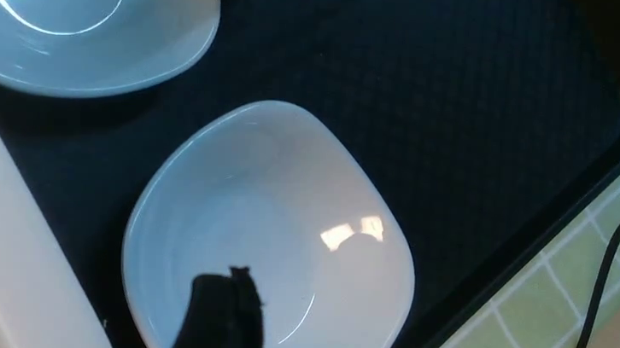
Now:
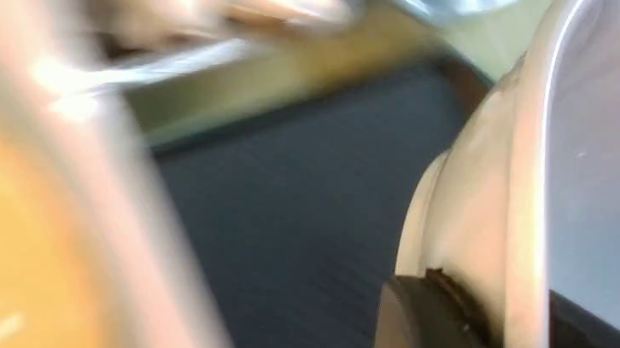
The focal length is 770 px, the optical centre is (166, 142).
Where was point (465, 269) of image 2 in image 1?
moved
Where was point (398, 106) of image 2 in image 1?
out of view
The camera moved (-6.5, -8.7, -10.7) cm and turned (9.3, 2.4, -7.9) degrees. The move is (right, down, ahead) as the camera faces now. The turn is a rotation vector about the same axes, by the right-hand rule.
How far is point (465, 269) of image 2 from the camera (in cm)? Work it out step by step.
In image 1: it moved, so can't triangulate
Estimated depth: about 10.5 cm
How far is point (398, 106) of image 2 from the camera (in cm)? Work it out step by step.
In image 1: out of view, so can't triangulate
Estimated depth: about 53.9 cm
